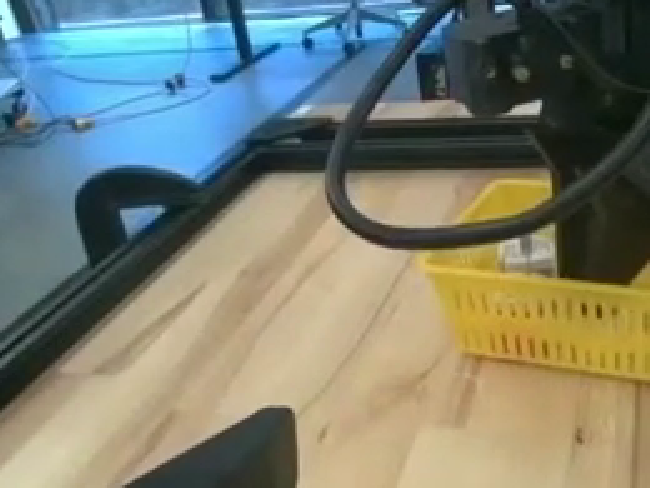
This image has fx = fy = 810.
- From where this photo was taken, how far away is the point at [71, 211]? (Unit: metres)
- Looks like 3.160 m.
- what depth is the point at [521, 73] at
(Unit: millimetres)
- The depth is 312 mm.
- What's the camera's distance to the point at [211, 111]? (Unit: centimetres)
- The camera is 390.8 cm from the point at [211, 111].
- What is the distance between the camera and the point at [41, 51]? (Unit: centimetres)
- Estimated at 514.4 cm.
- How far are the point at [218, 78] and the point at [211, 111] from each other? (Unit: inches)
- I'd say 23.7 in.
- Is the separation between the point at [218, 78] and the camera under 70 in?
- nope
